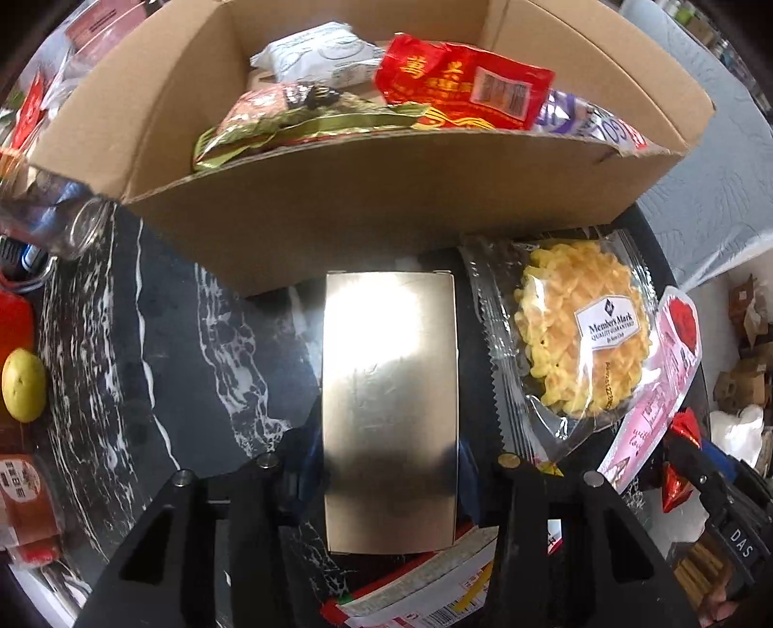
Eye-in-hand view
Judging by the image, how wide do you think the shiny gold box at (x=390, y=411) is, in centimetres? 4.3 cm
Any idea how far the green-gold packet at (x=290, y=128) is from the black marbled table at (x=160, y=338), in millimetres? 126 mm
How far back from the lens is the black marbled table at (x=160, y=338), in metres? 0.129 m
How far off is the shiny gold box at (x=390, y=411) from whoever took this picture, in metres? 0.089 m
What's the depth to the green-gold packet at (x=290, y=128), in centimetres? 9.8 cm
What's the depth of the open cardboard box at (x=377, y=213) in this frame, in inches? 3.5 in
